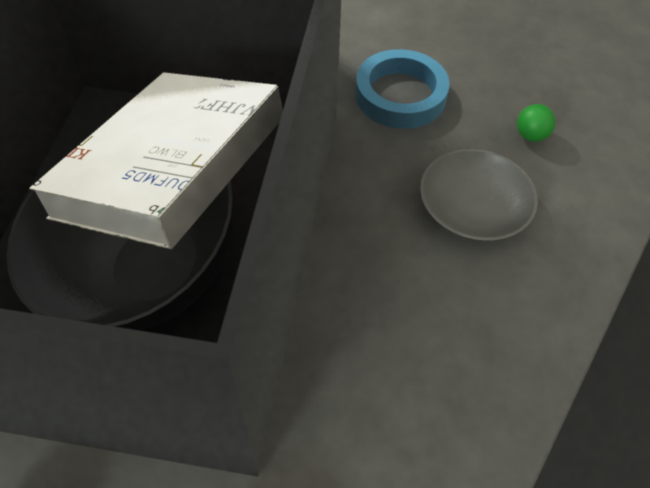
Determine whether the spot at 579,380 is positioned farther from the camera than the ball near 535,123. -> No.
Determine whether the book near 161,158 is positioned farther from the camera than the spot at 350,183. -> No.
Determine whether the spot at 426,114 is positioned farther from the camera than the spot at 36,278. -> Yes.
Determine whether the spot at 167,34 is positioned farther from the camera than the spot at 60,285. -> Yes.
please estimate depth for the bowl near 478,194
[centimeters] Round it. -> Approximately 66 centimeters.
What is the depth value of the spot at 521,201 (centimeters)? Round it. -> Approximately 65 centimeters.
Distance from the bowl near 478,194 to the spot at 426,114 (centimeters)? Round it. -> Approximately 11 centimeters.
Calculate the distance from the ball near 535,123 to the book near 161,158. [centimeters] Round it. -> Approximately 40 centimeters.
